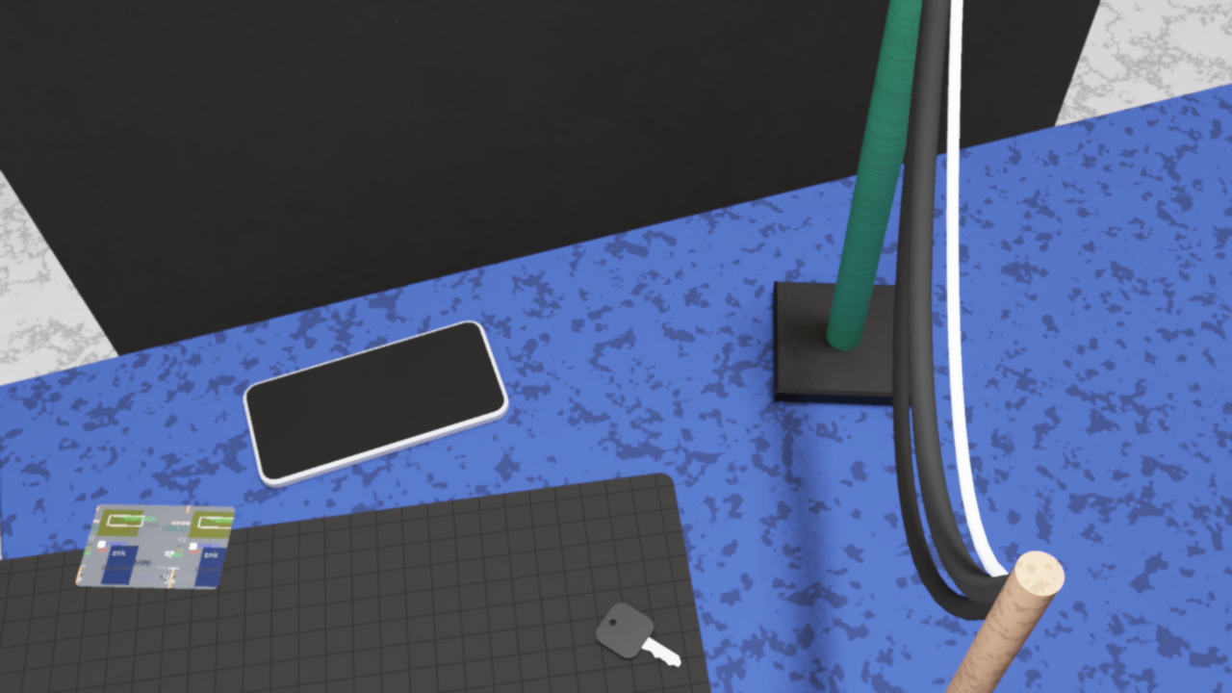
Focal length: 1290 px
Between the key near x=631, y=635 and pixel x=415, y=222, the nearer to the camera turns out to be the key near x=631, y=635.
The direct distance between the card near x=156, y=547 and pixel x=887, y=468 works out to 17.6 inches.
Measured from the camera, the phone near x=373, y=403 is 32.4 inches away.
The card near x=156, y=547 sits 30.6 inches from the camera.
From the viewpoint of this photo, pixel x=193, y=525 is 30.9 inches away.
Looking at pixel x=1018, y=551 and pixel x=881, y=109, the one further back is pixel x=1018, y=551.
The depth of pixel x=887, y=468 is 31.3 inches.
